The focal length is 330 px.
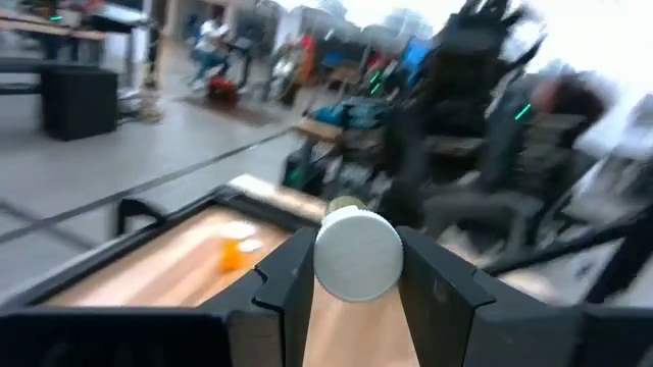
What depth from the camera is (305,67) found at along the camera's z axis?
5.113 metres

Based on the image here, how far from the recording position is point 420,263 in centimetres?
8.2

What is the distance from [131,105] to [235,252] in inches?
151.86

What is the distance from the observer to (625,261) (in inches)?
20.37

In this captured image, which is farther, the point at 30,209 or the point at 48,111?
the point at 48,111

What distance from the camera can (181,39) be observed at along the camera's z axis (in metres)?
5.278

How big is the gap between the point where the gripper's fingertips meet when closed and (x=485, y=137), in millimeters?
192

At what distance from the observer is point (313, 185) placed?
7.343 ft

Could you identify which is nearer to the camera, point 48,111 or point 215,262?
point 215,262

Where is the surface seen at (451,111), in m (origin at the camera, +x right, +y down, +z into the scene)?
(0.098, -0.059, 0.263)

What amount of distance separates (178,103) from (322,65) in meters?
2.206

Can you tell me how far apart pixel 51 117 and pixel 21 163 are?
0.585m

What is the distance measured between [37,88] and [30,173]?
90.9 centimetres

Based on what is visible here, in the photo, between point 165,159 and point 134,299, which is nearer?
point 134,299

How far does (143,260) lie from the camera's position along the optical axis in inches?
19.46

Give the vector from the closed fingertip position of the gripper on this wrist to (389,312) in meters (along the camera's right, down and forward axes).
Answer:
(0.087, 0.184, 0.419)

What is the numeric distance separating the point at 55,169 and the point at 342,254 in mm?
2907

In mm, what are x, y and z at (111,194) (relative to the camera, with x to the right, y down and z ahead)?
(-1454, 54, 2195)

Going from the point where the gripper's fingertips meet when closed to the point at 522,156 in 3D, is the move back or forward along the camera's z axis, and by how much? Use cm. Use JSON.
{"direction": "forward", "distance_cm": 15.2}

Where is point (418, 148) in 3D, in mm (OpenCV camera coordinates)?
(72, -30, 264)

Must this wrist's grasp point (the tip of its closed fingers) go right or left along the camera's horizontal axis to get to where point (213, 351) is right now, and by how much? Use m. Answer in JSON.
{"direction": "left", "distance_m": 0.022}

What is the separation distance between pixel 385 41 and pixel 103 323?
5.234 meters

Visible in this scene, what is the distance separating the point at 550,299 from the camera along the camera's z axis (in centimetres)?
66.6

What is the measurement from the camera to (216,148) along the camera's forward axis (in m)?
3.472

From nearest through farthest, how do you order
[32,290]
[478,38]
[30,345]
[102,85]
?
[30,345] → [478,38] → [32,290] → [102,85]

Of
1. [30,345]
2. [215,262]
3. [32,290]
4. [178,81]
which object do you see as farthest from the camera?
[178,81]

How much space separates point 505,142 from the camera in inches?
9.93
